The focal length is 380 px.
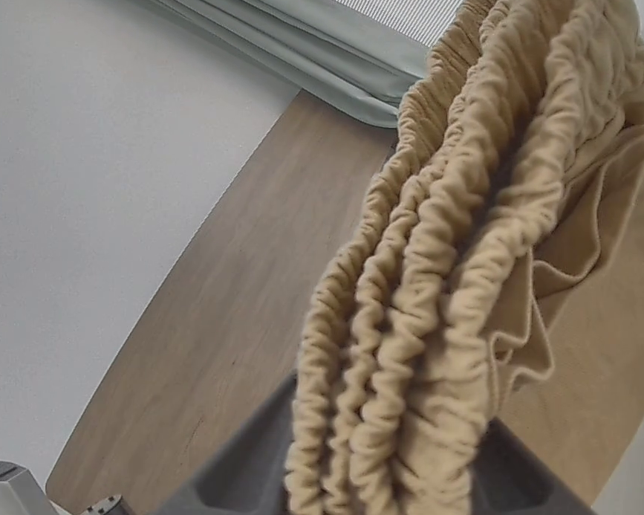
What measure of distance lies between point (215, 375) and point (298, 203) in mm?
536

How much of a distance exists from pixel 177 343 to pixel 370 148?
86.3cm

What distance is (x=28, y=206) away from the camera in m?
0.977

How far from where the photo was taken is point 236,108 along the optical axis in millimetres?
1264

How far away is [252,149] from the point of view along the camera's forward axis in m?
1.223

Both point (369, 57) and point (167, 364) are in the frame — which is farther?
point (369, 57)

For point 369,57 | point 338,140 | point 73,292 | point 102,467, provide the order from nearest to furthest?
point 102,467 → point 73,292 → point 369,57 → point 338,140

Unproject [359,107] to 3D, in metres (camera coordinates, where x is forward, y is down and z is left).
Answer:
(1.228, -0.502, -0.123)

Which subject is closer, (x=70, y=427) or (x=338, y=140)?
(x=70, y=427)

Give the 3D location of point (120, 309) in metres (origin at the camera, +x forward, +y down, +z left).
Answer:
(0.963, 0.148, 0.516)

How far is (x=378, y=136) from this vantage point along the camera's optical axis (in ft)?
4.320

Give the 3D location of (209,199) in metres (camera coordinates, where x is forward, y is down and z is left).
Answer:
(1.132, -0.163, 0.336)

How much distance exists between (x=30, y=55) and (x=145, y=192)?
29.38 inches

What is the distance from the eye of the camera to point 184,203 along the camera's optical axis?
1.107 metres

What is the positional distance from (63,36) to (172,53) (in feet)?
1.459

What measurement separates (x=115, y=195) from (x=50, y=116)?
38.6cm

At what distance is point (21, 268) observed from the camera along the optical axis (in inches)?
36.43

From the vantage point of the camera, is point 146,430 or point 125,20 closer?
point 146,430

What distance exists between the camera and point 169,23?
1.299m

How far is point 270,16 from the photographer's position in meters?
1.108

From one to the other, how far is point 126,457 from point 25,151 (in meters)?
0.905

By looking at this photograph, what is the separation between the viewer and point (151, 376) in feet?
3.009

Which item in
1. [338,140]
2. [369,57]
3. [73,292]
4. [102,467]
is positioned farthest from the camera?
[338,140]
